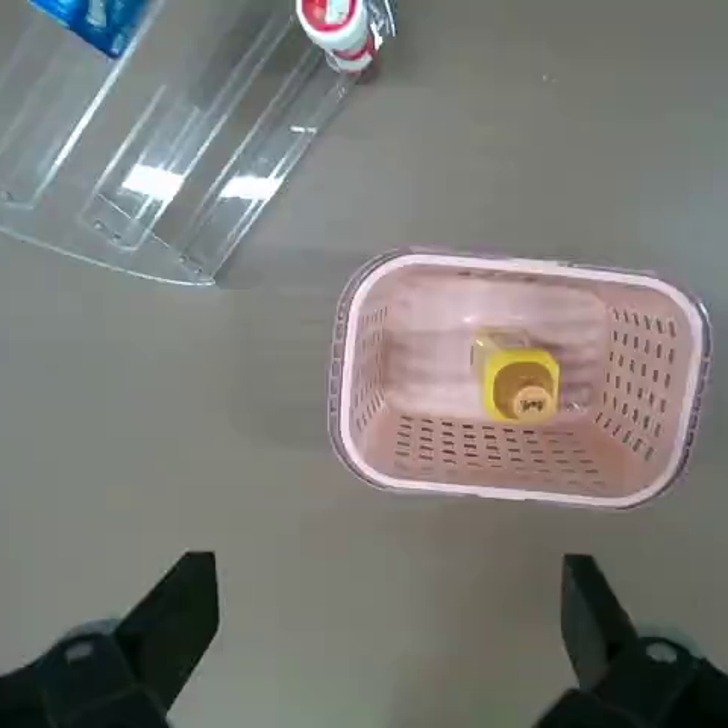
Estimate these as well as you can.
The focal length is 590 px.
If you measured the pink basket @ 625,334 with a tape, what would you get along its longest side? No need to be exact.
Answer:
30 centimetres end to end.
Using depth, how far is the yellow bottle @ 517,375 from the pink basket @ 625,334? No need to be exact.
Answer:
About 19 centimetres.
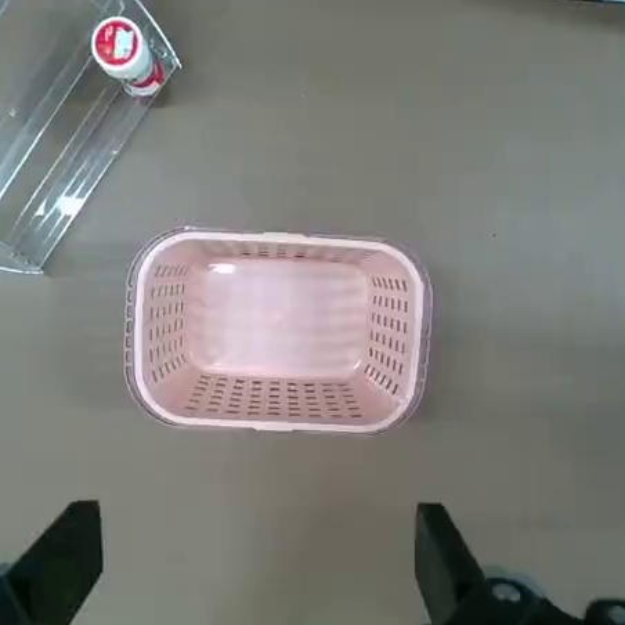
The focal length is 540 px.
Using depth, how far is the small red-white bottle @ 119,49 from the pink basket @ 274,329? No need to be exact.
Answer:
About 36 centimetres.
